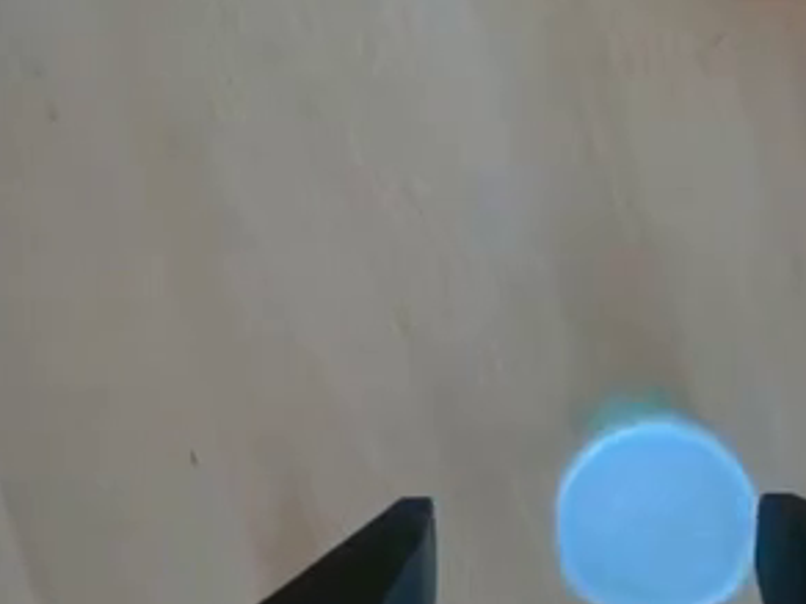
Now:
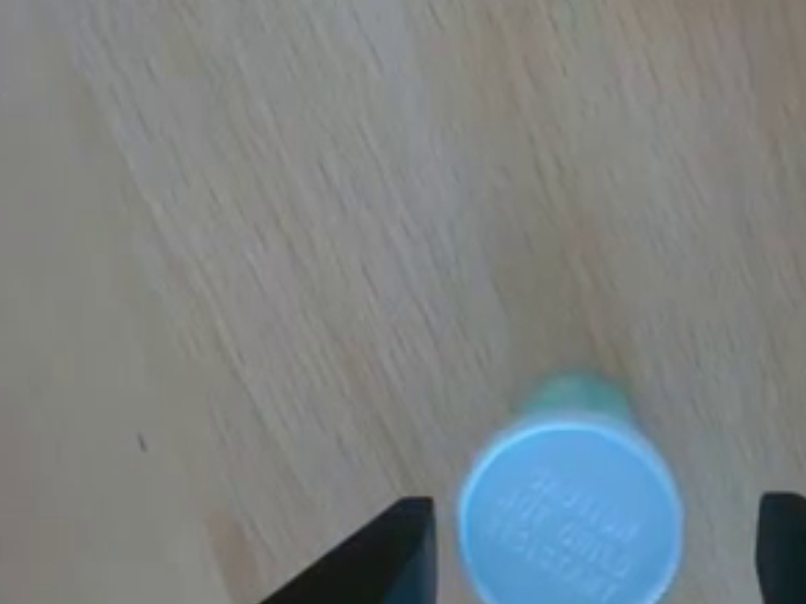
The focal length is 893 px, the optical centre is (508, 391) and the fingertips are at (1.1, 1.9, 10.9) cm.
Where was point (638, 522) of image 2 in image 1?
[713, 514]
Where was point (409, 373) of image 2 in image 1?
[484, 381]
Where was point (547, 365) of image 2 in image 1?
[614, 375]
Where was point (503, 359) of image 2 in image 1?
[572, 368]
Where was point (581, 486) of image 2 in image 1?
[664, 480]
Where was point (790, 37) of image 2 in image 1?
out of view
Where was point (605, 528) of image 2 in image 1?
[685, 518]
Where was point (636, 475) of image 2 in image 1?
[720, 479]
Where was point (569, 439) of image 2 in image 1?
[655, 437]
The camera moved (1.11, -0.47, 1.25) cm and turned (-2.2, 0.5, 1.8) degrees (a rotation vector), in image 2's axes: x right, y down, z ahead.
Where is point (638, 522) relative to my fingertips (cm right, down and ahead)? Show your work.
In image 1: (713, 514)
Lens distortion: small
With the camera's turn undone = (713, 514) rotated by (2.2, -0.5, -1.8) degrees = (707, 473)
Parallax in x = 707 - 638 = 69 px
Pixels from centre = 707 - 508 = 199 px
Depth = (focal length * move right - pixels from centre * move ahead) / parallax = (893 * 1.11 - 199 * 1.25) / 69 = (991.23 - 248.75) / 69 = 742.48 / 69 = 10.8 cm
Right of the camera = (x - centre x) * depth / focal length = (638 - 508) * 10.8 / 893 = 1.6 cm
Down from the camera = (y - centre y) * depth / focal length = (522 - 391) * 10.8 / 893 = 1.6 cm
Offset = (right, down, depth) - fingertips = (1.6, 1.6, 10.8) - (1.1, 1.9, 10.9) = (0.5, -0.3, -0.1) cm
If I closed now, would that point be between the fingertips? yes
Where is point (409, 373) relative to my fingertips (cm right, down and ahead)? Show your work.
In image 1: (484, 381)
Lens distortion: small
With the camera's turn undone = (484, 381) rotated by (2.2, -0.5, -1.8) degrees = (475, 348)
Parallax in x = 475 - 409 = 66 px
Pixels from centre = 475 - 508 = -33 px
Depth = (focal length * move right - pixels from centre * move ahead) / parallax = (893 * 1.11 - (-33) * 1.25) / 66 = (991.23 - (-41.25)) / 66 = 1032.48 / 66 = 15.6 cm
Right of the camera = (x - centre x) * depth / focal length = (409 - 508) * 15.6 / 893 = -1.7 cm
Down from the camera = (y - centre y) * depth / focal length = (373 - 391) * 15.6 / 893 = -0.3 cm
Offset = (right, down, depth) - fingertips = (-1.7, -0.3, 15.6) - (1.1, 1.9, 10.9) = (-2.8, -2.2, 4.7) cm
If I closed now, would that point be between the fingertips? no
